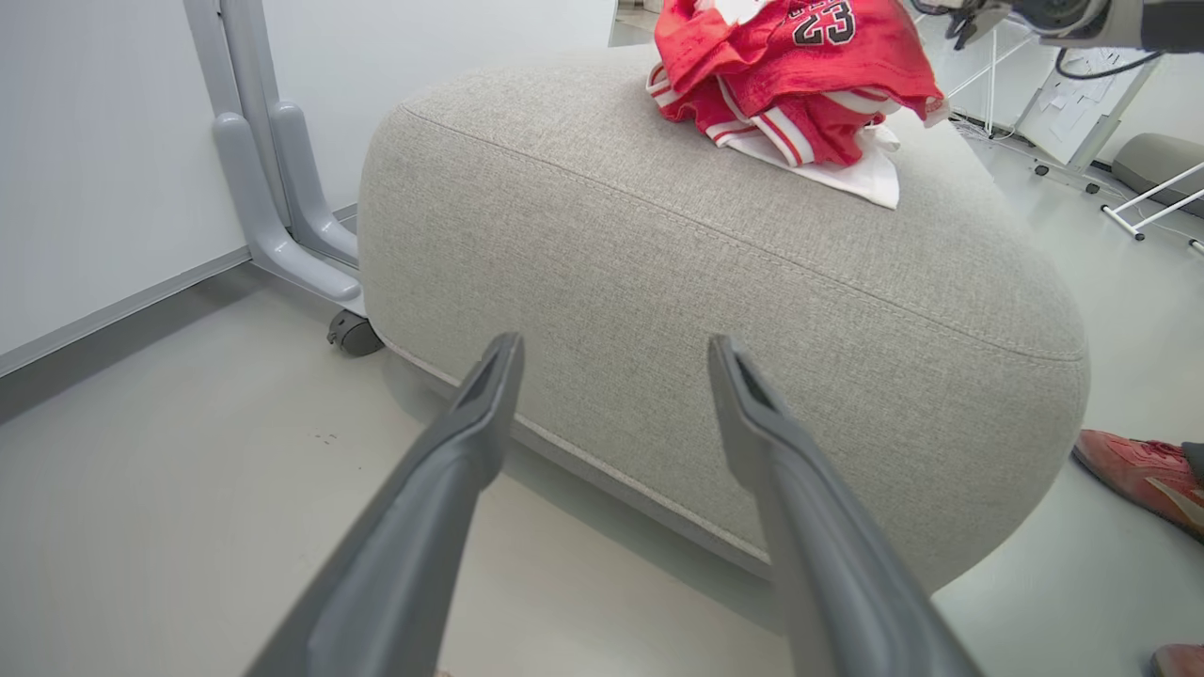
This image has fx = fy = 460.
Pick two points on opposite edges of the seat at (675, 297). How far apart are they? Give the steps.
Real size: about 50.0 cm
Opposite edges: (359, 223), (1087, 395)
Size in pixels = sqrt((1087 - 359)^2 + (395 - 223)^2) = 748 px
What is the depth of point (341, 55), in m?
0.564
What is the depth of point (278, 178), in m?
0.546
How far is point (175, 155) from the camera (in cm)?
44.3
